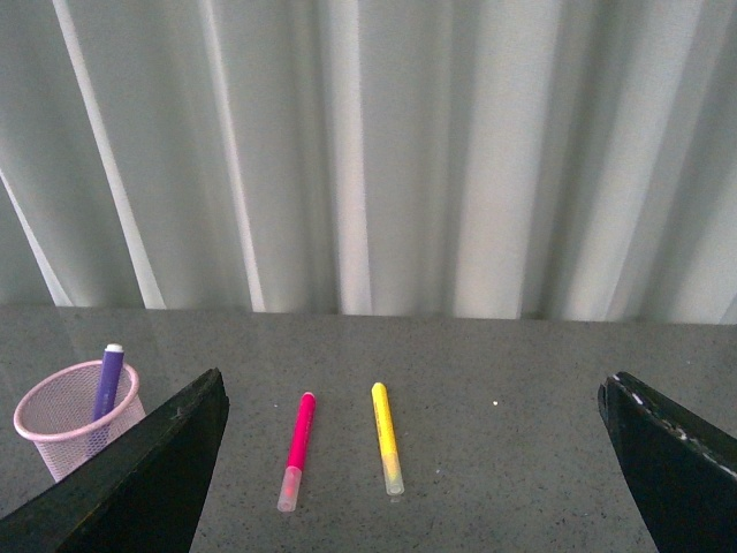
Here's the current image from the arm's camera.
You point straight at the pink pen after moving 8 centimeters left and 28 centimeters down.
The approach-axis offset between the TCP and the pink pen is 22 centimeters.
